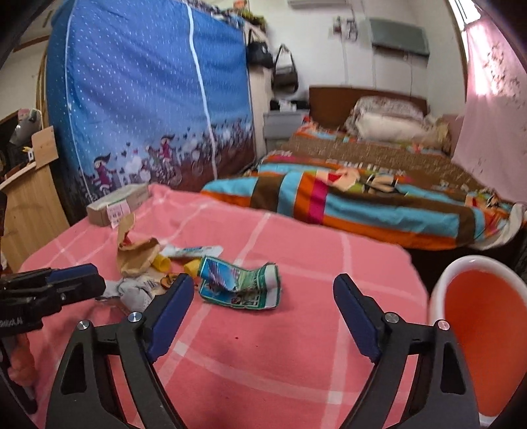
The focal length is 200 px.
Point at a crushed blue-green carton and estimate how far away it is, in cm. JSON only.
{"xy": [240, 287], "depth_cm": 14.7}
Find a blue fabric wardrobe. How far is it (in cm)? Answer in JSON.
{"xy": [148, 99], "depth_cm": 70.1}
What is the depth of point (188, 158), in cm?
102.6
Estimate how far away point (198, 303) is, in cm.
14.9
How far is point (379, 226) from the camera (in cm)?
44.4
